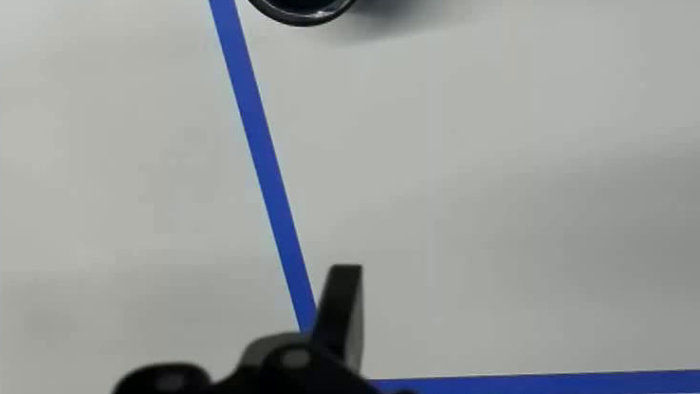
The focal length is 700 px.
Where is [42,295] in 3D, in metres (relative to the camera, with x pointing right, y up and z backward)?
(-0.325, -0.106, -0.774)

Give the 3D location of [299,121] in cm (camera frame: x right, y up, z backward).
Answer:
(-4.2, 6.4, -60.2)

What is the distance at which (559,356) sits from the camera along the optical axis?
0.595m

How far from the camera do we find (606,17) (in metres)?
0.491

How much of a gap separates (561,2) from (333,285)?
0.420 m

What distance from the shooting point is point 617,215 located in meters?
0.536

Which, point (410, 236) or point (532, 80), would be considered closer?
point (532, 80)

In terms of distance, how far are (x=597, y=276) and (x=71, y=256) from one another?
0.520 metres

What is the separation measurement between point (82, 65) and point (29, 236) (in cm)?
20.5

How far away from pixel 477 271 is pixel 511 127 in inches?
5.16

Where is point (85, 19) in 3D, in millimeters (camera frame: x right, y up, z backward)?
(-230, 155, -640)

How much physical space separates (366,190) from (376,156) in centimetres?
3.3

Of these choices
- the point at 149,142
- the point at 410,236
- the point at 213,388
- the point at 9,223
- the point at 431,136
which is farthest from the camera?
the point at 9,223

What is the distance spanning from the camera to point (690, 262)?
0.529 meters

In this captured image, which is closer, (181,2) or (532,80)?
(532,80)

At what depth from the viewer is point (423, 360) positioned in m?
0.643

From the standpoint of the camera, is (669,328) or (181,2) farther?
(181,2)

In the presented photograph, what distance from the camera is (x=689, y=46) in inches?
18.85

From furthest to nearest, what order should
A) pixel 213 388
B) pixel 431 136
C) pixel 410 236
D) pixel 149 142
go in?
1. pixel 149 142
2. pixel 410 236
3. pixel 431 136
4. pixel 213 388

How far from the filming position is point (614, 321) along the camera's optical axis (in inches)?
22.31

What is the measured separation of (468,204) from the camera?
0.575 metres

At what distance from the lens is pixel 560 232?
0.557 m

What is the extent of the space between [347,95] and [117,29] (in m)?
0.216
